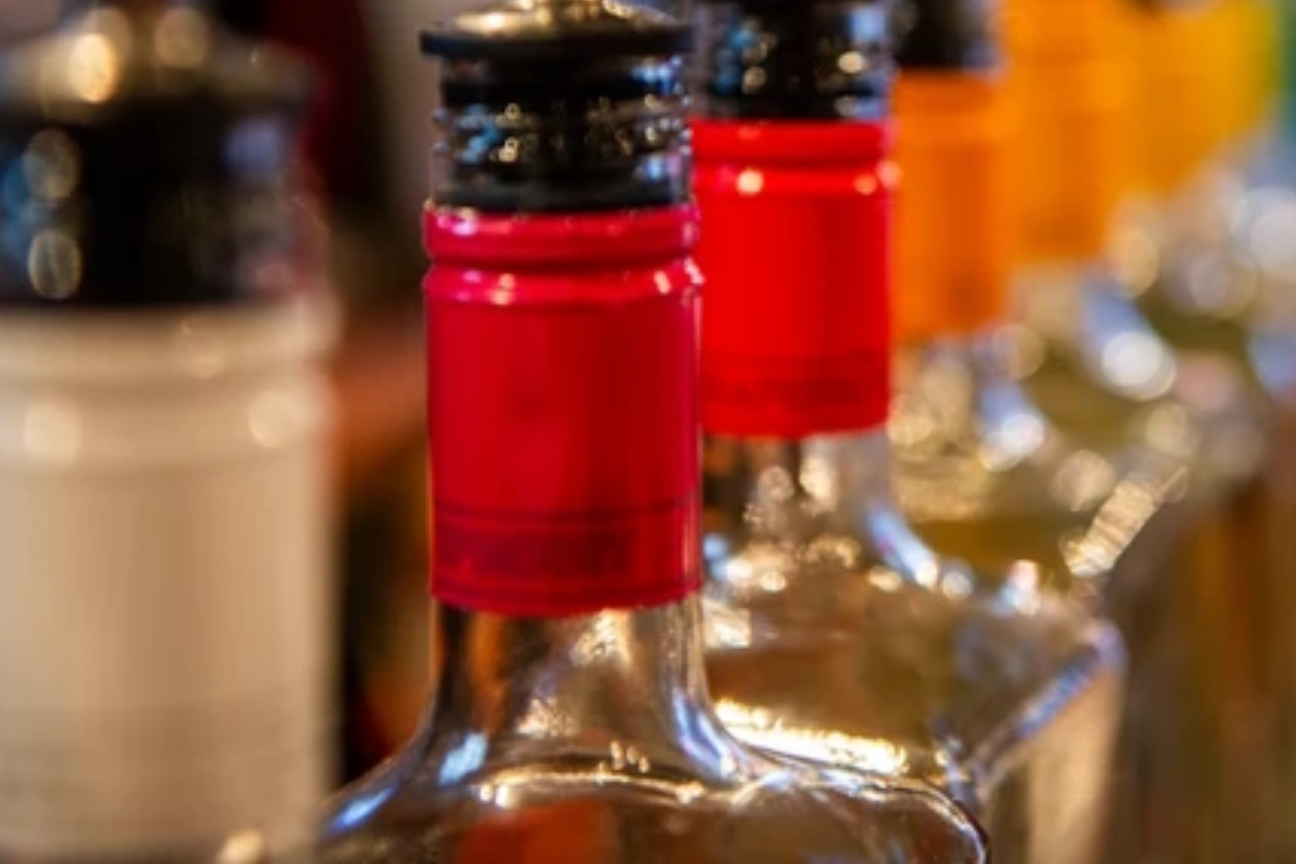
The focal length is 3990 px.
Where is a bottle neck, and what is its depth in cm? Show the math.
Location: (576, 689)
Opposite edges: (436, 679), (707, 695)
Size in pixels = sqrt((707 - 436)^2 + (695 - 679)^2) = 271 px
Physical size ≈ 3.1 cm
Distance = focal length * physical size / size in pixels = 3990 * 3.1 / 271 = 45.6 cm
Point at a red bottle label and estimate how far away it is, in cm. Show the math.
Location: (564, 409)
Opposite edges: (561, 217), (564, 616)
Size in pixels = sqrt((564 - 561)^2 + (616 - 217)^2) = 399 px
Physical size ≈ 4.2 cm
Distance = focal length * physical size / size in pixels = 3990 * 4.2 / 399 = 42.0 cm
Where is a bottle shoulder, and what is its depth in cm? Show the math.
Location: (902, 670)
Opposite edges: (707, 655), (1114, 682)
Size in pixels = sqrt((1114 - 707)^2 + (682 - 655)^2) = 408 px
Physical size ≈ 5.2 cm
Distance = focal length * physical size / size in pixels = 3990 * 5.2 / 408 = 50.9 cm
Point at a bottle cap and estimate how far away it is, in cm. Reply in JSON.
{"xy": [138, 65], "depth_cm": 43.6}
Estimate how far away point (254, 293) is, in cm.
43.7
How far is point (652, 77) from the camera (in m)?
0.410
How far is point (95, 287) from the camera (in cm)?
43.0
